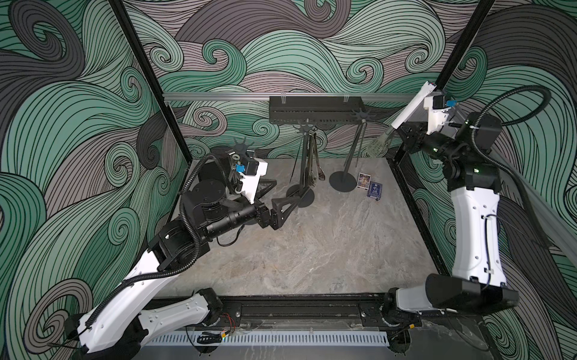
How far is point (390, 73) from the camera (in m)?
0.918
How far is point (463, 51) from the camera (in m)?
0.817
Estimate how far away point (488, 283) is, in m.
0.381
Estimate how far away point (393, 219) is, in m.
0.999
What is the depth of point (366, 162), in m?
1.226
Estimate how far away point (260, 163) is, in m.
0.443
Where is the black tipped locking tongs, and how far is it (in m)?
(312, 137), 0.750 m
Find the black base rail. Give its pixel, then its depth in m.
(374, 308), 0.759 m
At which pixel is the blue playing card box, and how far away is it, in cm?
(374, 190), 107.7 cm
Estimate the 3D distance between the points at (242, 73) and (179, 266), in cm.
79.2
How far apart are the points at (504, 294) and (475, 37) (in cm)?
86.5
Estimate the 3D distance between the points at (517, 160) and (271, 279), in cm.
87.0
